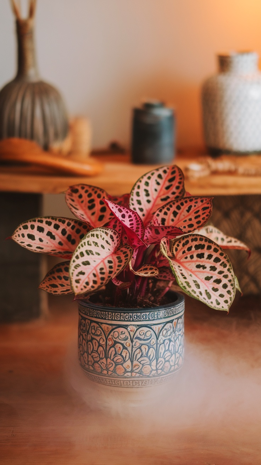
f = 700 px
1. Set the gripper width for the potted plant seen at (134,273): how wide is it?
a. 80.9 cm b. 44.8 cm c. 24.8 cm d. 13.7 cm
c
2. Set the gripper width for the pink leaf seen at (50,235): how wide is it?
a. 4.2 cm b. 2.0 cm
a
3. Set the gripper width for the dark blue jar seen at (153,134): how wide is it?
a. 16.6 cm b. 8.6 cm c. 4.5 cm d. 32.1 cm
b
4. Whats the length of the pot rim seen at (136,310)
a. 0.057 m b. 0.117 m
b
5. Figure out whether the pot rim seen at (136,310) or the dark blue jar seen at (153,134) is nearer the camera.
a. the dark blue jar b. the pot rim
b
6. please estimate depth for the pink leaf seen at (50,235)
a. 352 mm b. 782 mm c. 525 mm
b
